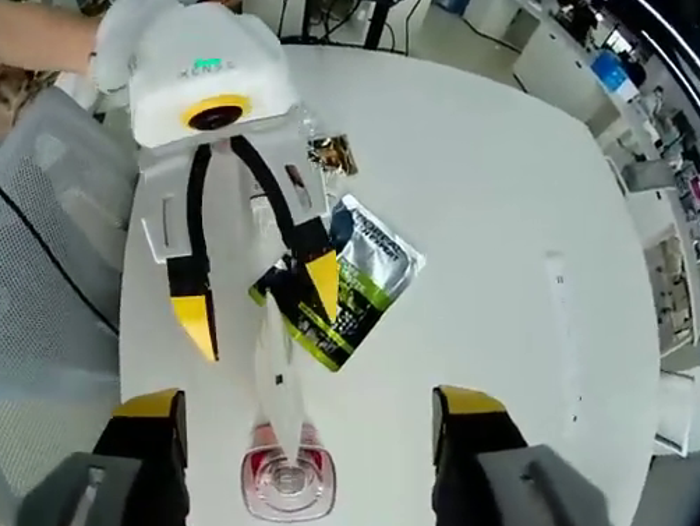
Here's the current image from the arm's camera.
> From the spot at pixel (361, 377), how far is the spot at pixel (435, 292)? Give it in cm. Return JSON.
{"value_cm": 12.5}
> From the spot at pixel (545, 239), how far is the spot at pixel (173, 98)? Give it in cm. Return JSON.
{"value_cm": 50.1}
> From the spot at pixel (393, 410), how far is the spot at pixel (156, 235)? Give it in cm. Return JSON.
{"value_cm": 25.9}
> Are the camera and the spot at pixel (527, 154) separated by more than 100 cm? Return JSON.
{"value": false}
